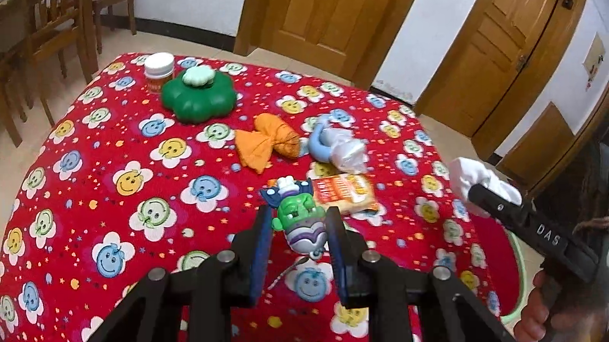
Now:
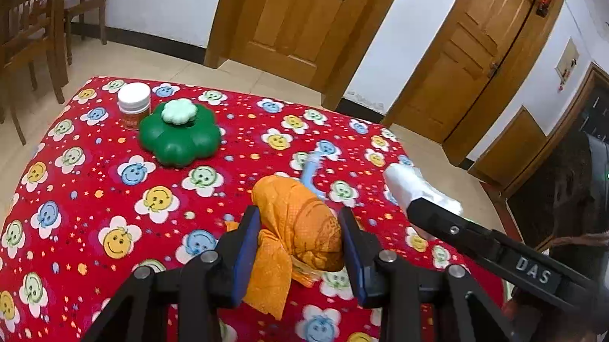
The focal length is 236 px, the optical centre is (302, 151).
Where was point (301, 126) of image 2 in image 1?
[316, 96]
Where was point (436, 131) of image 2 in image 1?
[465, 124]
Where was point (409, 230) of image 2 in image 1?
[419, 200]
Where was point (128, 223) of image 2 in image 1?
[142, 167]
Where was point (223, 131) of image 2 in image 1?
[240, 96]
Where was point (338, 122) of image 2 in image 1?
[355, 95]
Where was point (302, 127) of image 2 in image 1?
[317, 96]
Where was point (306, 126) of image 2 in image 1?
[321, 95]
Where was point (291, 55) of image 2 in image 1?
[321, 43]
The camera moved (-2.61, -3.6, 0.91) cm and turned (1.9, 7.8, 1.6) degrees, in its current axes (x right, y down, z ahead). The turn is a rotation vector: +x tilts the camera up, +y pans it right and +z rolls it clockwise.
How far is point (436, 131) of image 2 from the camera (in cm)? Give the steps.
In image 1: (465, 124)
Lens distortion: too large to triangulate
Depth ≈ 195.4 cm
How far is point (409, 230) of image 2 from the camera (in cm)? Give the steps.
In image 1: (419, 200)
Lens distortion: too large to triangulate
Depth ≈ 26.7 cm
